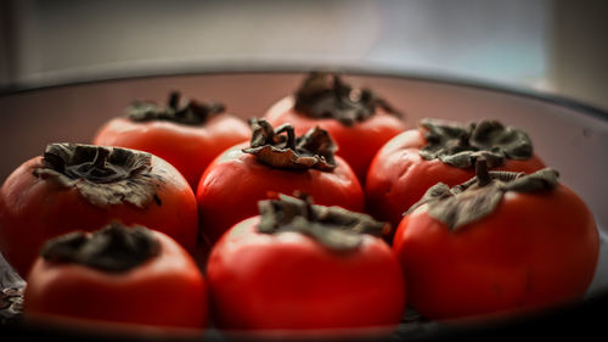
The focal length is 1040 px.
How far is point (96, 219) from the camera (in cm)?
40.7
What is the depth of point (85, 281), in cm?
34.7
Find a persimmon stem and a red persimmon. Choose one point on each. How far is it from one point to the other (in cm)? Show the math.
Persimmon stem: pixel (103, 247), depth ≈ 35.9 cm
Red persimmon: pixel (497, 247), depth ≈ 38.1 cm
Difference across the image ≈ 13.9 cm
Depth difference = 38.1 - 35.9 = 2.2 cm
Distance = sqrt(difference across the image^2 + depth difference^2) = sqrt(13.9^2 + 2.2^2) = 14.1 cm
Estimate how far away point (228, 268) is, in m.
0.371
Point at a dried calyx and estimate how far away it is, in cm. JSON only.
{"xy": [480, 194], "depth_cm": 40.0}
